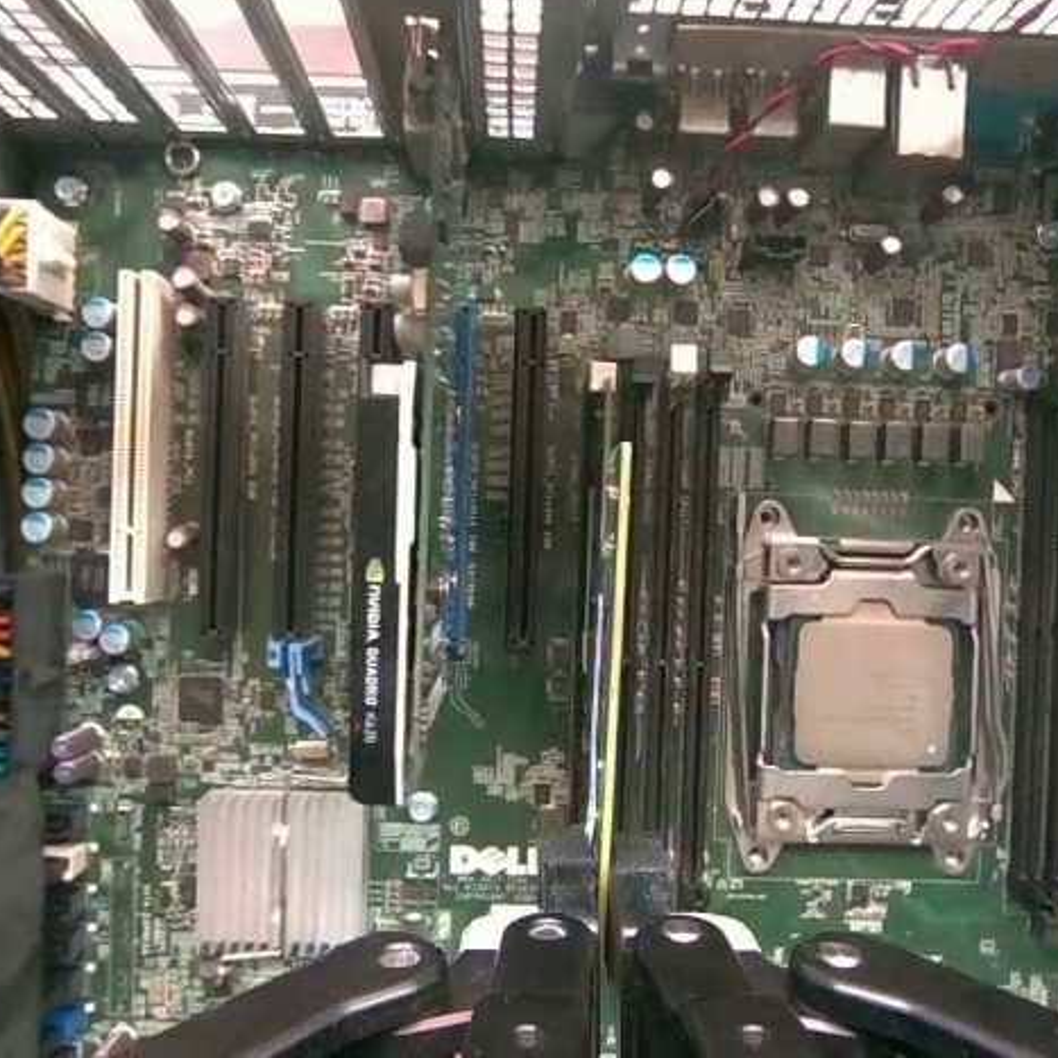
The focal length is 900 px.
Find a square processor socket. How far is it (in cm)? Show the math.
Position in the image: (873, 701)
Endpoints: (873, 606), (873, 769)
Span in the image = 769 - 606 = 163 px
Physical span: about 4.4 cm
Depth = focal length * physical span / span in the image = 900 * 4.4 / 163 = 24.3 cm
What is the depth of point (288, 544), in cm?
24.2
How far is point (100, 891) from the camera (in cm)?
24.4
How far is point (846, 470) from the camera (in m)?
0.25
